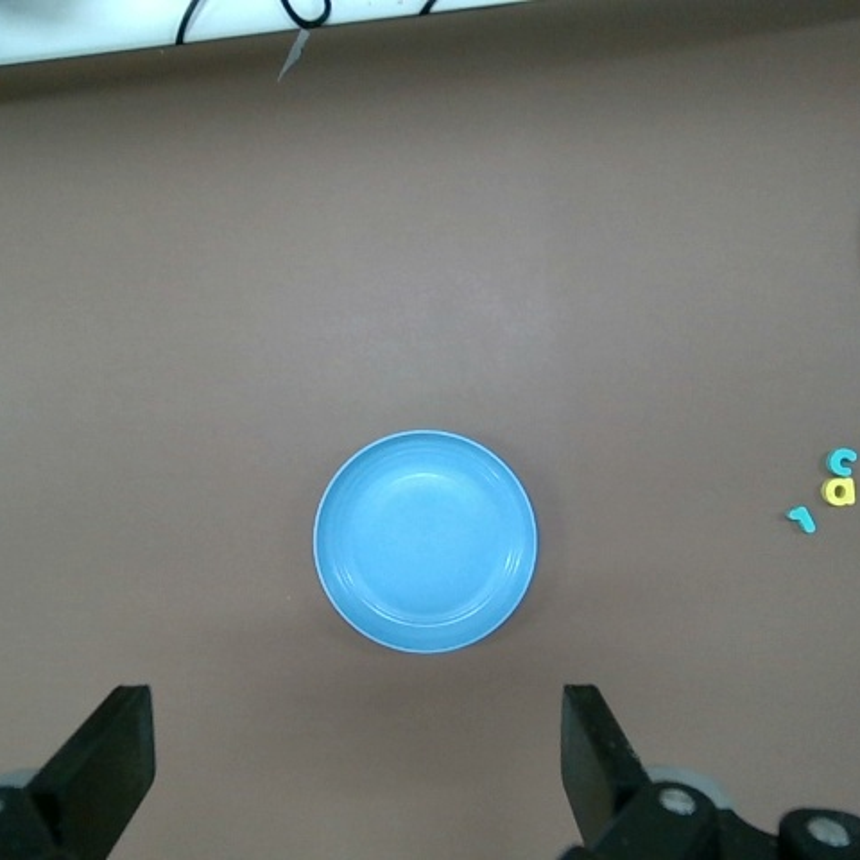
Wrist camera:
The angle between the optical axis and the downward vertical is 1 deg.
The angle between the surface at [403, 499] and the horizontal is 1 deg.
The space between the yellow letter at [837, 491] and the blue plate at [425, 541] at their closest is 26.0 centimeters.
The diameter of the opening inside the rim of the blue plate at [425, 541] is 18.3 centimeters.
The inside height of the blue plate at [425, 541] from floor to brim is 1.5 centimeters.
